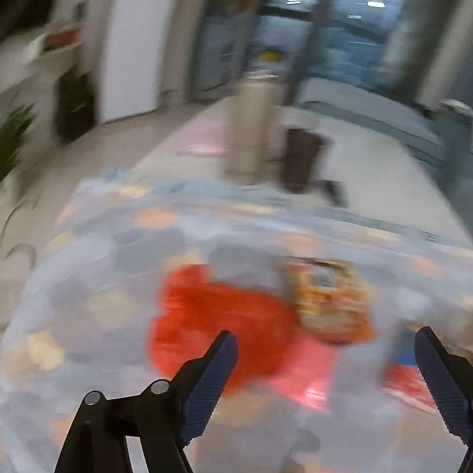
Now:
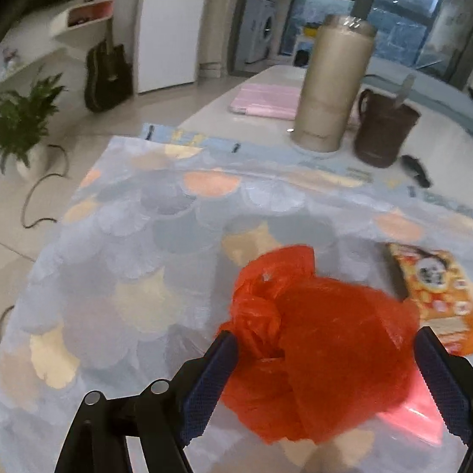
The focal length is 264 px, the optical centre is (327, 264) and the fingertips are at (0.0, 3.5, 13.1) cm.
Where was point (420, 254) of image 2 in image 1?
[316, 264]
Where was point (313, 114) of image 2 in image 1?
[237, 154]
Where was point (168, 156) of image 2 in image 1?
[125, 196]
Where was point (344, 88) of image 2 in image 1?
[259, 129]
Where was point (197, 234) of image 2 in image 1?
[146, 257]
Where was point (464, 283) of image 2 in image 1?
[360, 286]
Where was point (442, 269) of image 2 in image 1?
[337, 275]
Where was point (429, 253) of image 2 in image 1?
[325, 263]
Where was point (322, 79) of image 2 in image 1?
[242, 124]
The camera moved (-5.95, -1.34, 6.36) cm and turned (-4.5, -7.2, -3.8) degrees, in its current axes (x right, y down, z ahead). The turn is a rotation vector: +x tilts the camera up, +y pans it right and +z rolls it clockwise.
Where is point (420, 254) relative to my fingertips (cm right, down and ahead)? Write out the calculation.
Same point in image 1: (316, 264)
Lens distortion: too large to triangulate
Depth by eye ≈ 22.7 cm
Right of the camera ≈ 8.4 cm
Down from the camera ≈ -0.9 cm
Offset = (right, down, depth) - fingertips = (8.4, -0.9, 22.7) - (0.0, 3.5, 13.1) = (8.4, -4.4, 9.6) cm
Would closing now pinch that exact spot? no
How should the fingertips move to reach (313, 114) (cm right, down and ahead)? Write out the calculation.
Same point in image 1: (237, 154)
Lens distortion: too large to triangulate
Depth by eye ≈ 28.3 cm
Right of the camera ≈ -1.8 cm
Down from the camera ≈ -18.1 cm
Offset = (right, down, depth) - fingertips = (-1.8, -18.1, 28.3) - (0.0, 3.5, 13.1) = (-1.8, -21.6, 15.2) cm
Would closing now pinch that exact spot? no
